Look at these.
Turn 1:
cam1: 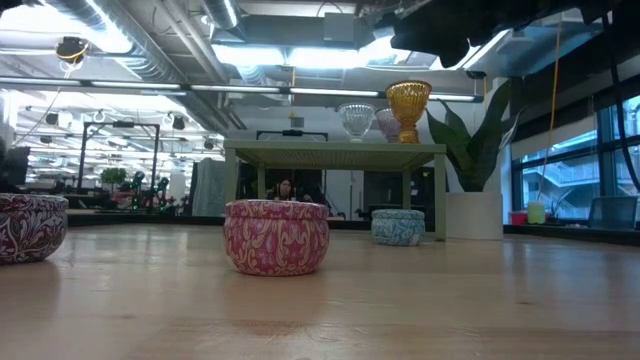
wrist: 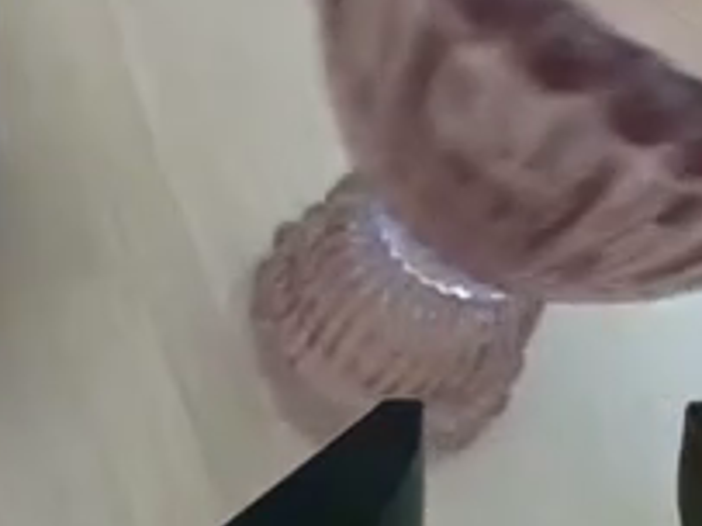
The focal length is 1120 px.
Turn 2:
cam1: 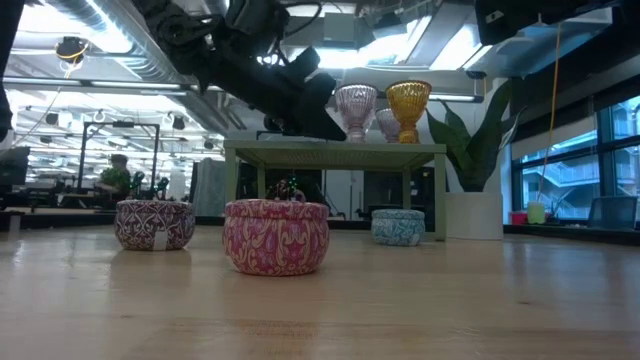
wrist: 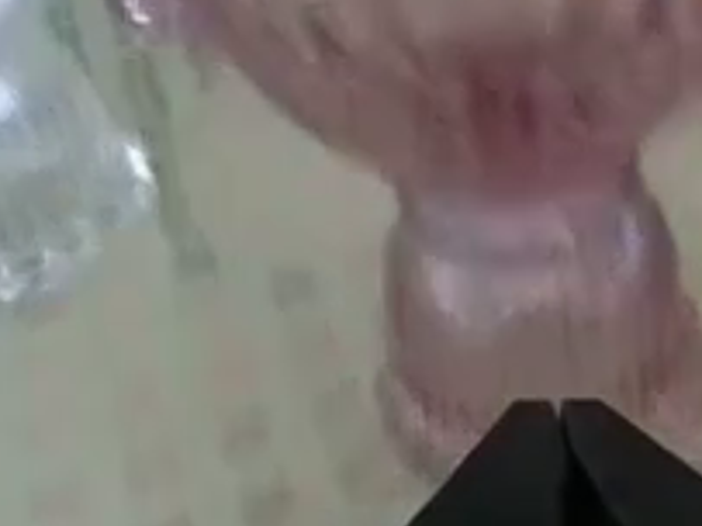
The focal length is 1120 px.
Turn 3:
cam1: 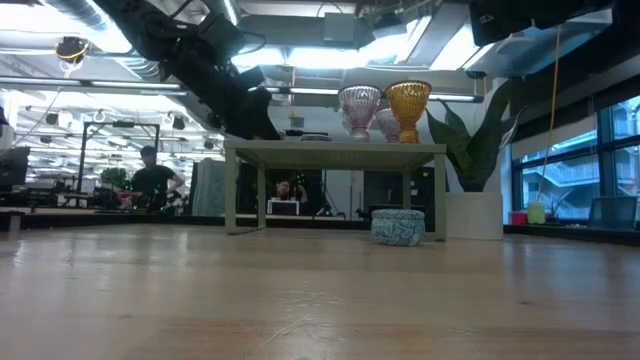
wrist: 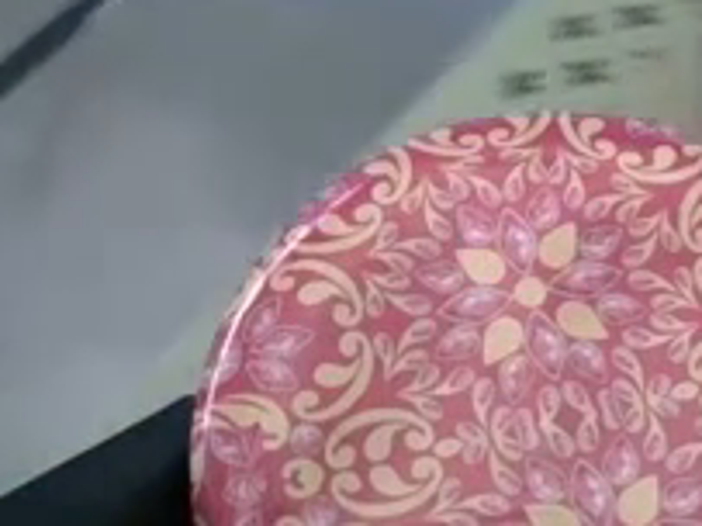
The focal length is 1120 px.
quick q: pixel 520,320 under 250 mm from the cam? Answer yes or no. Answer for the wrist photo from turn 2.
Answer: yes
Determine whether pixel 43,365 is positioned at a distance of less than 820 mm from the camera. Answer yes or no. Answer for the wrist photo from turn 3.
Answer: no
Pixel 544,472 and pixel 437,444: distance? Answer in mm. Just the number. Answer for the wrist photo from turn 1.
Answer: 16
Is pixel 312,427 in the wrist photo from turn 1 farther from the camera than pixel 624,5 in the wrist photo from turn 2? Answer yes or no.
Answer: yes
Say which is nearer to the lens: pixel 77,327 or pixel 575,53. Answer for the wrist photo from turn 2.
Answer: pixel 575,53
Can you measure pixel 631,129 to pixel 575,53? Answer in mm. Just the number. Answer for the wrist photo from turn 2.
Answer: 14
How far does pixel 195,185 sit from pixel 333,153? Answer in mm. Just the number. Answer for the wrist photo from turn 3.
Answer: 183
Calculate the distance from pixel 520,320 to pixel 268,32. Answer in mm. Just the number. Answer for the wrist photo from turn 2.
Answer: 41
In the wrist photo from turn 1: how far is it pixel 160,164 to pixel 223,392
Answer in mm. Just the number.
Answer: 35
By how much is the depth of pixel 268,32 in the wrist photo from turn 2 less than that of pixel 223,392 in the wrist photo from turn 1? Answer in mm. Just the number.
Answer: 50
